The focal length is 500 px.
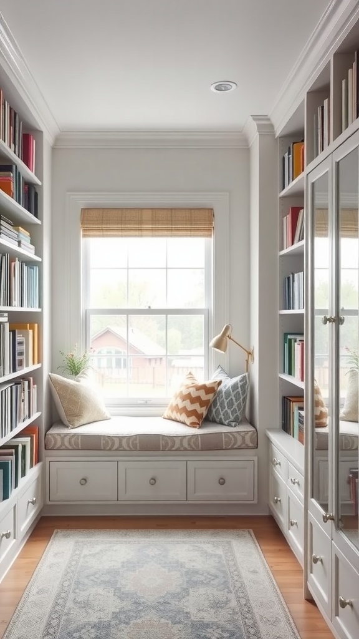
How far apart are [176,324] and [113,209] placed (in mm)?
1057

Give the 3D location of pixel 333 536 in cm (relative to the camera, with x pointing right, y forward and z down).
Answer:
(67, 218, 94)

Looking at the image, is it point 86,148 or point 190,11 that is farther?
point 86,148

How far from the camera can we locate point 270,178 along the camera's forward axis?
369cm

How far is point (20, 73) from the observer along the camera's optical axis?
2.82m

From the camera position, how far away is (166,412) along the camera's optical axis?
3.96 meters

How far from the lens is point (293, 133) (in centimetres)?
358

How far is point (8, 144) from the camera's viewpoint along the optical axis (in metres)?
2.92

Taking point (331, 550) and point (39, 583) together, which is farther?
point (39, 583)

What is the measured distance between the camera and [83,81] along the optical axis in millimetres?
3047

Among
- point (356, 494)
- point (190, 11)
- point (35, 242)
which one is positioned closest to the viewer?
point (356, 494)

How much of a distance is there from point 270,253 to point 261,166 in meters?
0.64

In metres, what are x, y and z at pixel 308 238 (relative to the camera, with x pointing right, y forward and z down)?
(0.67, 2.61, -0.42)

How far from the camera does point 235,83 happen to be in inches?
121

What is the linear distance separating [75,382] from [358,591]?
8.06 feet

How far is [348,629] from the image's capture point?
201 centimetres

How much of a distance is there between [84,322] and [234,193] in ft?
5.26

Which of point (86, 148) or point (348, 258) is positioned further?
point (86, 148)

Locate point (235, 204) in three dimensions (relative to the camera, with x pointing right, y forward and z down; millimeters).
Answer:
(449, 4062, -926)

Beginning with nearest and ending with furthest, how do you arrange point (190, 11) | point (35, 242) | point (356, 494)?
point (356, 494), point (190, 11), point (35, 242)

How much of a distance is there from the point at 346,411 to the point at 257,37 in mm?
1893

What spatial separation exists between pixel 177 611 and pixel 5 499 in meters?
1.08

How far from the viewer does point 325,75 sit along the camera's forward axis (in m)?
2.50
